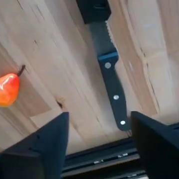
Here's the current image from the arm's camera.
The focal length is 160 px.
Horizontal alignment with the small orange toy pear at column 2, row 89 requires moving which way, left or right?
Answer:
The answer is left.
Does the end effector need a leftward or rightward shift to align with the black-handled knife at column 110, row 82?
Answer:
Right, that's it.
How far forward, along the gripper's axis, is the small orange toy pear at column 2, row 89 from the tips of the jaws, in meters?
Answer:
0.054 m from the fingertips.
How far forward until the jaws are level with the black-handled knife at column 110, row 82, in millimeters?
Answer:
60 mm or so.
